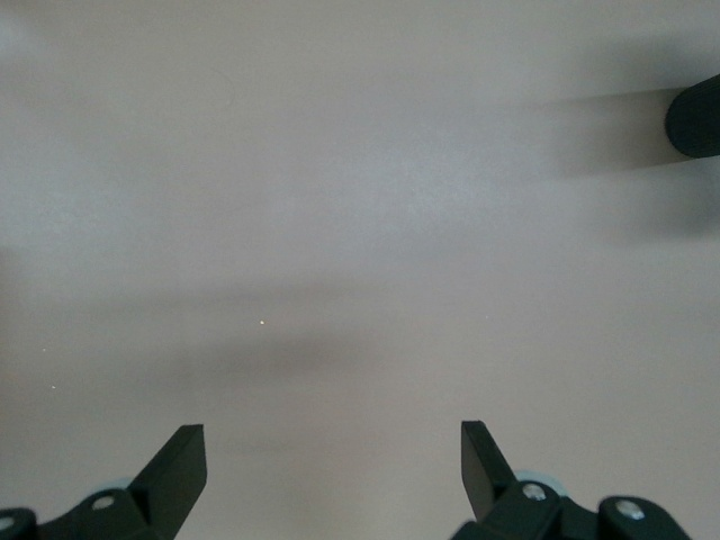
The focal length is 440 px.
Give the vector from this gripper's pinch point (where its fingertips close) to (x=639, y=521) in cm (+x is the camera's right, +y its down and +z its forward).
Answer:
(7.0, -0.6, -7.2)

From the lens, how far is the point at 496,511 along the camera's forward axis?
0.099m

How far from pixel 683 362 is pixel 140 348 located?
768 millimetres

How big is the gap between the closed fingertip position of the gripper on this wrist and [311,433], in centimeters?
49.4

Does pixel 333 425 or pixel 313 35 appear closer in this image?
pixel 313 35

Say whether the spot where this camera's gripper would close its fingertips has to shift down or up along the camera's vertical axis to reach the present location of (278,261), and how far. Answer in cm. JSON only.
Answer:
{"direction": "up", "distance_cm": 7.4}

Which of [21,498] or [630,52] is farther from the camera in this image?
[21,498]

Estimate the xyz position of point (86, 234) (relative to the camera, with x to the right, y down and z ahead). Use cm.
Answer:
(-38.1, -5.1, 59.4)

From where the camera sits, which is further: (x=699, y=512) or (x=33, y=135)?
(x=699, y=512)

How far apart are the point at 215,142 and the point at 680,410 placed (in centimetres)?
75.0

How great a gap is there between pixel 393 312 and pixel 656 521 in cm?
51.1

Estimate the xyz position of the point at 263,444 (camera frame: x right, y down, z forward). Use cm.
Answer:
(-14.3, 25.0, 62.5)

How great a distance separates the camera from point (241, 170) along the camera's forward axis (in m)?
0.585

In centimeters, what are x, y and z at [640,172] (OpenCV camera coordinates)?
(37.5, -13.4, 58.3)

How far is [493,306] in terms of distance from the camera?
1.975 ft

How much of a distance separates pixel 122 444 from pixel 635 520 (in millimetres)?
700

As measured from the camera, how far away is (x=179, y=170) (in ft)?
1.920

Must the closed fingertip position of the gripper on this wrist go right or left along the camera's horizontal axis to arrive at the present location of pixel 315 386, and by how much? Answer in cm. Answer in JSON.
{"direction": "left", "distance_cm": 5.6}

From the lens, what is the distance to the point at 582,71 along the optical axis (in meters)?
0.570

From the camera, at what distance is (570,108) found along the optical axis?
1.885 feet

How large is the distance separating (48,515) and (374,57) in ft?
2.632

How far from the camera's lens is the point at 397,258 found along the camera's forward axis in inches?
23.46

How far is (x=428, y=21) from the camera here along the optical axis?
0.564 m

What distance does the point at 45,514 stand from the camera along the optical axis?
0.637 m

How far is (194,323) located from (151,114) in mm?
288
